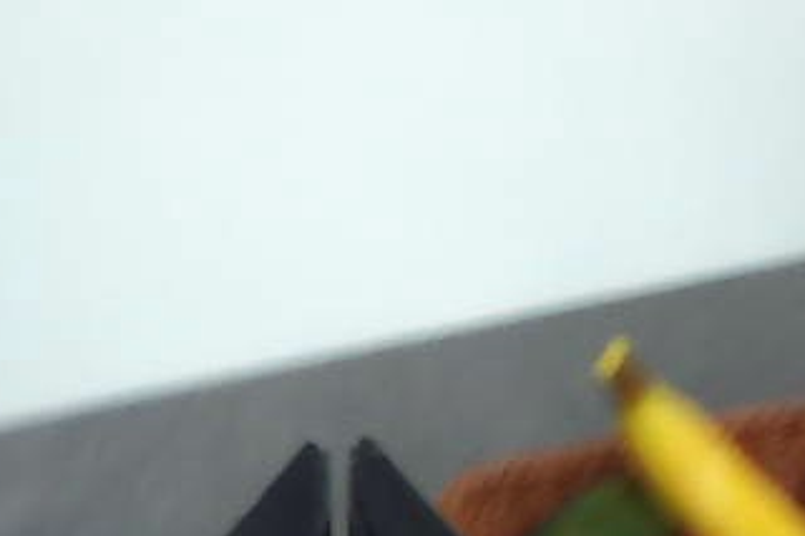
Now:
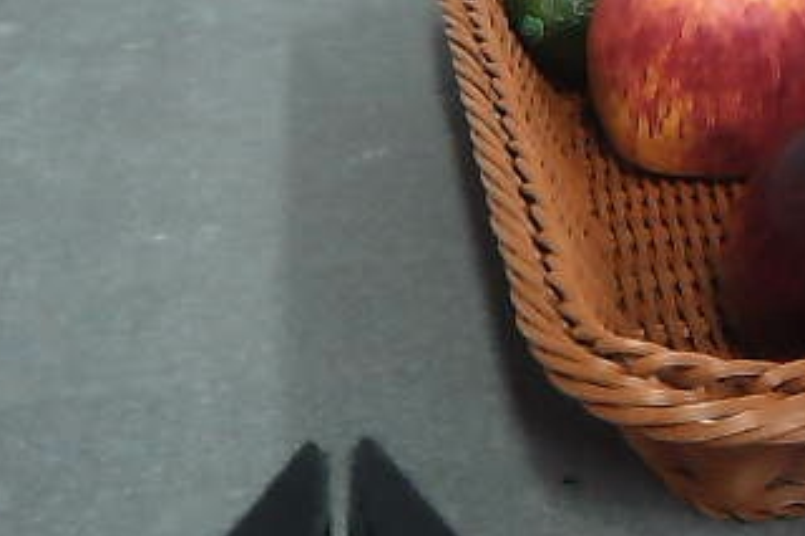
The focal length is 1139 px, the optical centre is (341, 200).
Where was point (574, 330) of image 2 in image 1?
out of view
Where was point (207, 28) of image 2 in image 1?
out of view
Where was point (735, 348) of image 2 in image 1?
out of view
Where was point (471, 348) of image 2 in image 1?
out of view
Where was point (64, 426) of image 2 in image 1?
out of view
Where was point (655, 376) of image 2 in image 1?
out of view
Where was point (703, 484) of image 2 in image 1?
out of view
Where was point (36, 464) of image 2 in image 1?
out of view
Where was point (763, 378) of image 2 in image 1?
out of view
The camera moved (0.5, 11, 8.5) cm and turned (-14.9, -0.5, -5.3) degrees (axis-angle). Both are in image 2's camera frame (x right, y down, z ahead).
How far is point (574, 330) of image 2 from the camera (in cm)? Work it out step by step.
In image 1: out of view, so can't triangulate
Estimated depth: about 22.2 cm
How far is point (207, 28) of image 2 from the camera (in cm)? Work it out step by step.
In image 1: out of view, so can't triangulate
Estimated depth: about 50.5 cm
